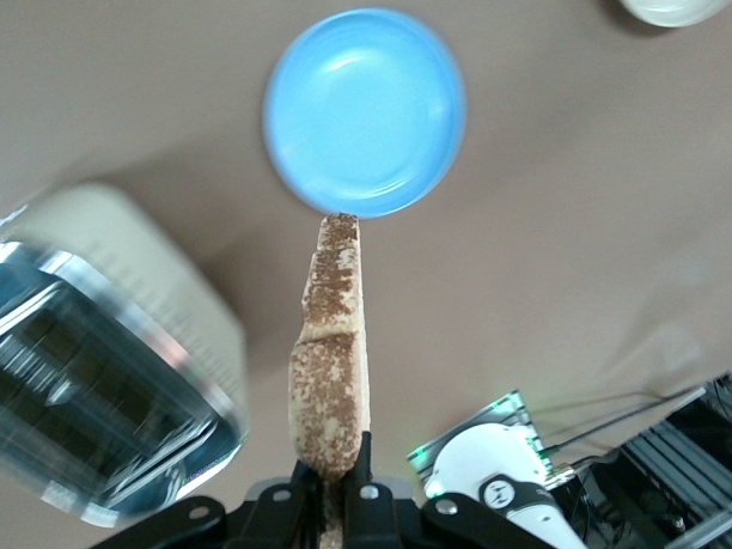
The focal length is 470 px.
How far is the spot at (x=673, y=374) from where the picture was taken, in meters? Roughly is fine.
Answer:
0.78 meters, roughly.
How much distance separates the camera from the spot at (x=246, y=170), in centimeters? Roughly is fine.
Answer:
That's 48 centimeters.
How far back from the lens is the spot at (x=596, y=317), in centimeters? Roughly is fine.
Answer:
About 68 centimeters.
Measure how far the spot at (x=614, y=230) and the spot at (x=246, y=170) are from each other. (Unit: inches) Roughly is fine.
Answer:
roughly 19 inches
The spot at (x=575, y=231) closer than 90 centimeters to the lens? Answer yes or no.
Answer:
yes
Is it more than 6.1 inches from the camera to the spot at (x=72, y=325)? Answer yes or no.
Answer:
yes
